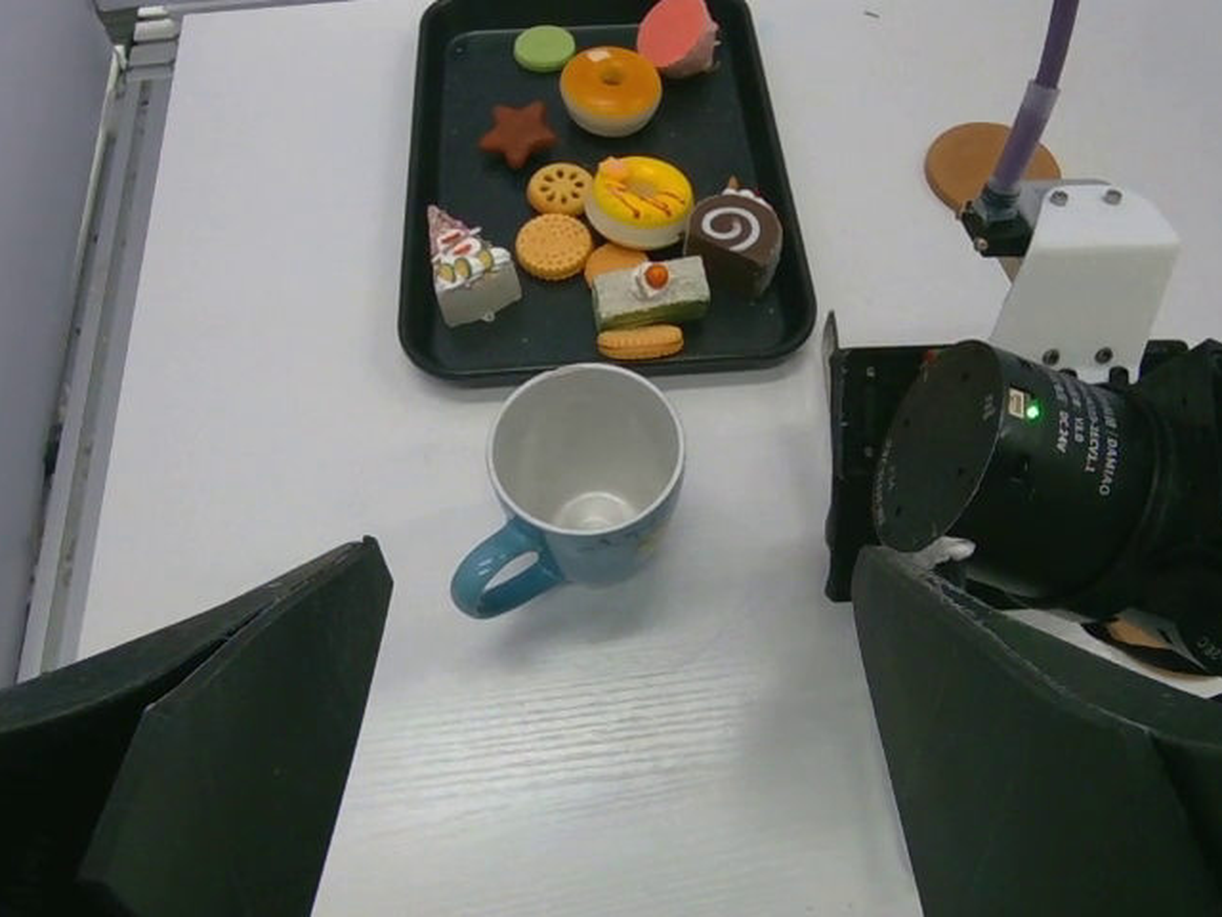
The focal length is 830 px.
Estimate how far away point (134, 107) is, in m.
0.615
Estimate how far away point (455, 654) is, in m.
0.406
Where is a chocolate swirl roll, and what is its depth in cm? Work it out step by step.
Position in the image: (732, 226)
Edges: (721, 287), (749, 190)
Size in the image = √((749 − 721)² + (287 − 190)²) = 101 px
Actual size ≈ 6.2 cm
Depth = focal length × actual size ÷ size in the image = 830 × 6.2 ÷ 101 = 51.0 cm
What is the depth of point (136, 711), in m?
0.076
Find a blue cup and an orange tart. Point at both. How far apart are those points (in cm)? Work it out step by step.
Blue cup: at (585, 478), depth ≈ 42.1 cm
Orange tart: at (611, 88), depth ≈ 55.1 cm
Gap across the image ≈ 25.9 cm
Depth gap = 55.1 − 42.1 = 13.0 cm
Total distance = √(gap across the image² + depth gap²) = √(25.9² + 13.0²) = 29.0 cm
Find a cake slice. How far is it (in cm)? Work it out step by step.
Position in the image: (468, 268)
Edges: (432, 269), (511, 254)
Size in the image = √((511 − 432)² + (269 − 254)²) = 80 px
Actual size ≈ 4.5 cm
Depth = focal length × actual size ÷ size in the image = 830 × 4.5 ÷ 80 = 46.7 cm
